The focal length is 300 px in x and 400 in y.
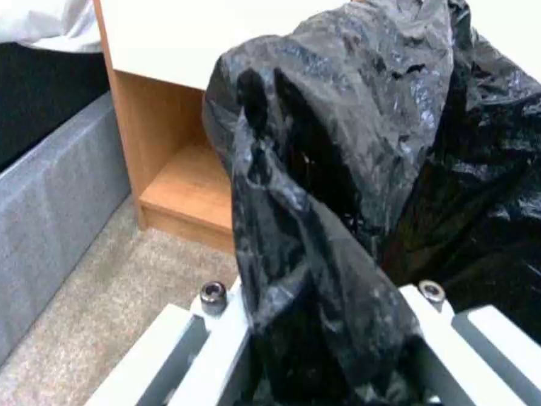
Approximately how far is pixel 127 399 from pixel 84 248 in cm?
62.3

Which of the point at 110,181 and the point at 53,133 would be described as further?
the point at 110,181

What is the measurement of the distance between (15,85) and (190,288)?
0.37m

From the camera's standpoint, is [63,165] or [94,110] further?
[94,110]

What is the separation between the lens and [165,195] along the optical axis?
62.7 cm

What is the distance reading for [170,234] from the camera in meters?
0.66

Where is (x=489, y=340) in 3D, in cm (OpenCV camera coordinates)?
(5.9, 2.8, 7.8)

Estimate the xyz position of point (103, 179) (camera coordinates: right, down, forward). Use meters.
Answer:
(-0.350, -0.037, 0.621)

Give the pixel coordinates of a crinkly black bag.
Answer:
[358,110]

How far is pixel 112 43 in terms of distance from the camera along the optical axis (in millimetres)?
465

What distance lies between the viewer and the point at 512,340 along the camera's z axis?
3.06 inches

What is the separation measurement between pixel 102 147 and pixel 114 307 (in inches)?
9.69

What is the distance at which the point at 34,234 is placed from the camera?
47.8 centimetres

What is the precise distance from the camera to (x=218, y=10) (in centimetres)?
39.2

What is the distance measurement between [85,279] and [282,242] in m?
0.61

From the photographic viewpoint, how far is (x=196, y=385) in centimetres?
7.1

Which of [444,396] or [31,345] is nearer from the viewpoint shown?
[444,396]

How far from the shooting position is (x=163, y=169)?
676 millimetres
